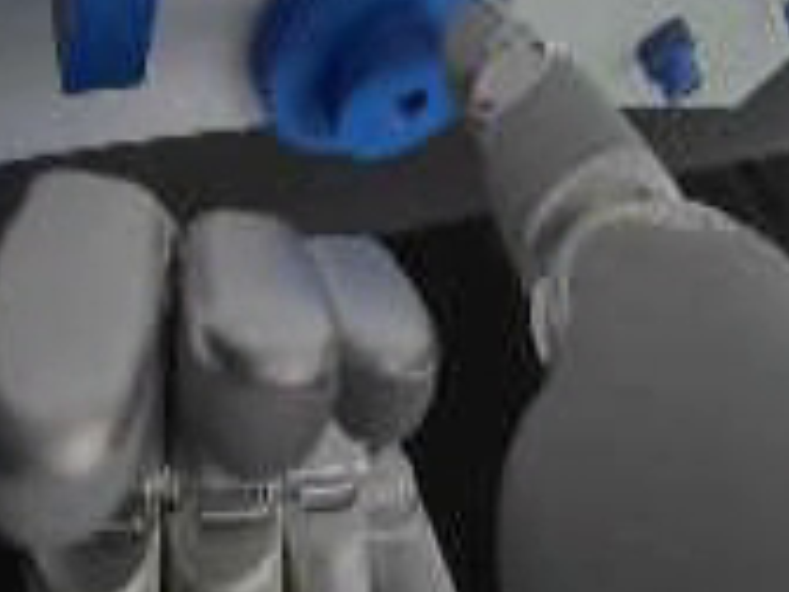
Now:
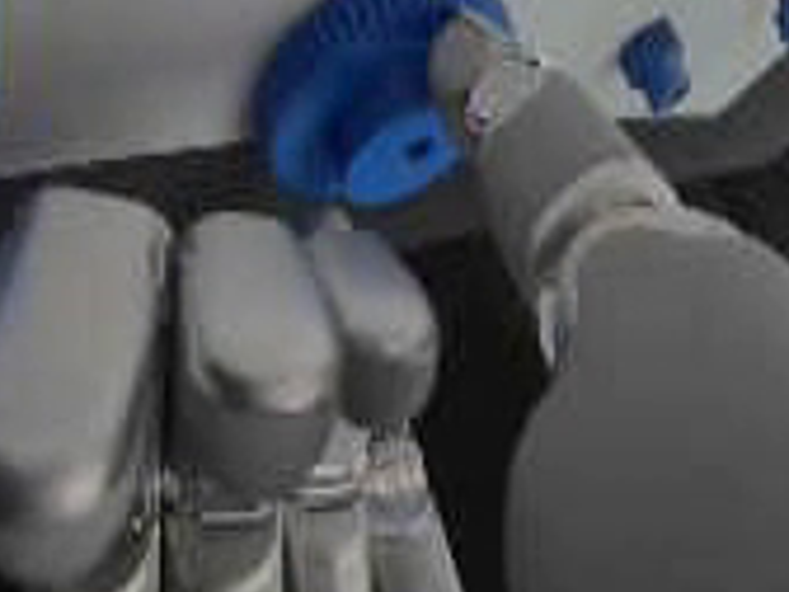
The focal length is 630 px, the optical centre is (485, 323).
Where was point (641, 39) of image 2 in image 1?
[657, 37]
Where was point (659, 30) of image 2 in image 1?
[674, 28]
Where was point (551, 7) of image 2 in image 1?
[571, 9]
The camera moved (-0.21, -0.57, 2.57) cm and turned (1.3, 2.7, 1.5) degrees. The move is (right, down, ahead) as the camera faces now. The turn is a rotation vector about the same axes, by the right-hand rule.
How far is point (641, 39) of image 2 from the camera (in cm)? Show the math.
Match in image 1: (657, 37)
Lens distortion: too large to triangulate
Depth ≈ 19.5 cm
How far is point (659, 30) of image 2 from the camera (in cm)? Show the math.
Match in image 1: (674, 28)
Lens distortion: too large to triangulate
Depth ≈ 19.3 cm
